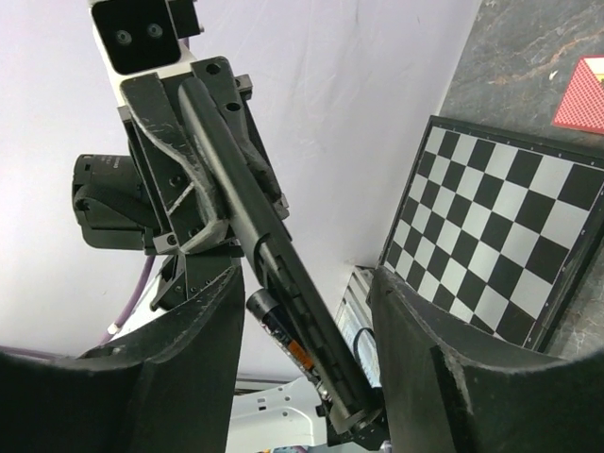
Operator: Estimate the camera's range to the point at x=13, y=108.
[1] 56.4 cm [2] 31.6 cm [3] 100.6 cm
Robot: [1] 56.4 cm
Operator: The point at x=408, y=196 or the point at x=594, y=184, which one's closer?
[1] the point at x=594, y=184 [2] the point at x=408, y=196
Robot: [1] the point at x=594, y=184
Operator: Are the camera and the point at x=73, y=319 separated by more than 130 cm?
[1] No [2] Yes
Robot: [1] No
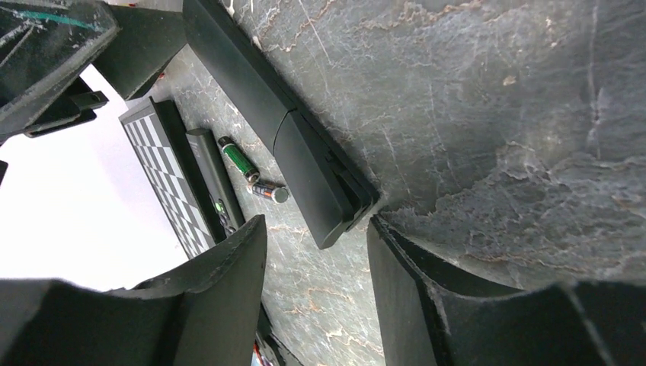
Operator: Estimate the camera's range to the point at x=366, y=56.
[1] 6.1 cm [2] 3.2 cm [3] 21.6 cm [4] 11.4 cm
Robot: [4] 11.4 cm
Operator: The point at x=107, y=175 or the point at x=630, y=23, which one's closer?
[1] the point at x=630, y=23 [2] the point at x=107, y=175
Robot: [1] the point at x=630, y=23
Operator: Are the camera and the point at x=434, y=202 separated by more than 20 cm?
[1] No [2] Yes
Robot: [1] No
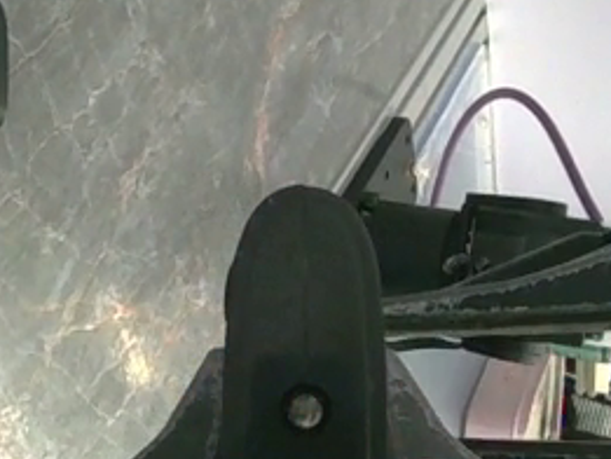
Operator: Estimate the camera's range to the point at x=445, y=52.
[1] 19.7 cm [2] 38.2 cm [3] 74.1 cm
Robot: [3] 74.1 cm
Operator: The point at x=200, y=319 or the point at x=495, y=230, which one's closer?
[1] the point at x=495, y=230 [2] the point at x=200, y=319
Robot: [2] the point at x=200, y=319
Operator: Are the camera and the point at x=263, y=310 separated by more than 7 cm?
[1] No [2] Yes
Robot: [2] Yes
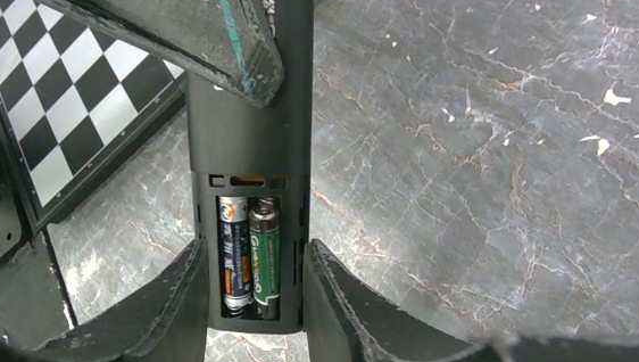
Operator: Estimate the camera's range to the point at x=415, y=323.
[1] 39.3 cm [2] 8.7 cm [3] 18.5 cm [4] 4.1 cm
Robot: [2] 8.7 cm
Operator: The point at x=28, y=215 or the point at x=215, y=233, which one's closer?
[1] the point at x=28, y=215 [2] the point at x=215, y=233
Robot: [2] the point at x=215, y=233
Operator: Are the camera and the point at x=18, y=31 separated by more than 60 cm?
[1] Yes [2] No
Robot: [2] No
